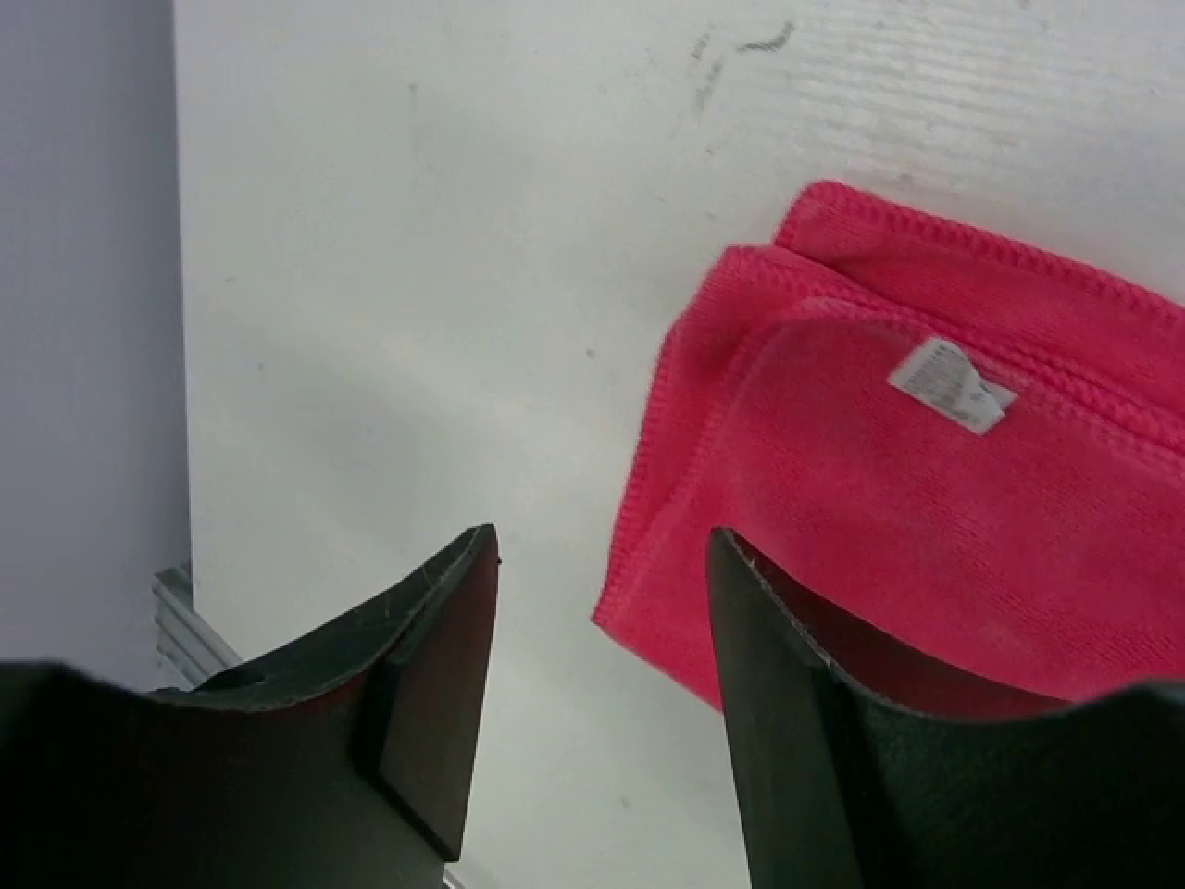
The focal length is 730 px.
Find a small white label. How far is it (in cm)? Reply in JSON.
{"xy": [935, 375], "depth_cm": 16.7}
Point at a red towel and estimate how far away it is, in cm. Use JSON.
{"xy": [1002, 528], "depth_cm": 17.9}
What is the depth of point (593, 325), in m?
0.25
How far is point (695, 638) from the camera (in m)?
0.24
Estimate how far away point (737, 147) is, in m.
0.21
